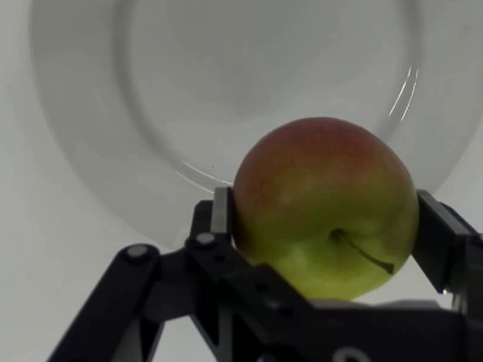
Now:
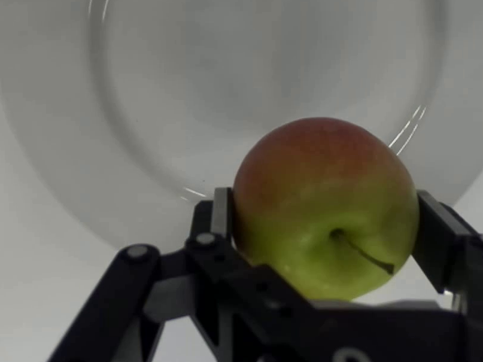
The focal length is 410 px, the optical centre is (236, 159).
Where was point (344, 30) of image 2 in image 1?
[331, 33]
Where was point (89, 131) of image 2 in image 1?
[110, 120]
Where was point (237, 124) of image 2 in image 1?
[241, 115]
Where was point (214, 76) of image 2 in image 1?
[221, 73]
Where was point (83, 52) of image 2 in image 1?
[109, 51]
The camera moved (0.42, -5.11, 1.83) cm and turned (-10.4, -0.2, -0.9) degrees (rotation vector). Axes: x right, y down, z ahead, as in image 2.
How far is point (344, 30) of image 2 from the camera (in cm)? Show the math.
In image 1: (331, 33)
Lens distortion: small
Without the rotation = (331, 33) rotated by (10.4, 0.2, 0.9) degrees = (343, -53)
Disparity in y = -53 - 30 = -83 px
Pixels from centre = -53 - 159 = -212 px
Depth = (focal length · move down - pixels from centre · move ahead) / disparity = (410 · (-5.11) - (-212) · 1.83) / (-83) = (-2095.1 - (-387.96)) / (-83) = -1707.14 / (-83) = 20.6 cm
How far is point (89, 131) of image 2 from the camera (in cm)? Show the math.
In image 1: (110, 120)
Lens distortion: small
Without the rotation = (110, 120) rotated by (10.4, 0.2, 0.9) degrees = (108, 41)
Disparity in y = 41 - 131 = -90 px
Pixels from centre = 41 - 159 = -118 px
Depth = (focal length · move down - pixels from centre · move ahead) / disparity = (410 · (-5.11) - (-118) · 1.83) / (-90) = (-2095.1 - (-215.94)) / (-90) = -1879.16 / (-90) = 20.9 cm
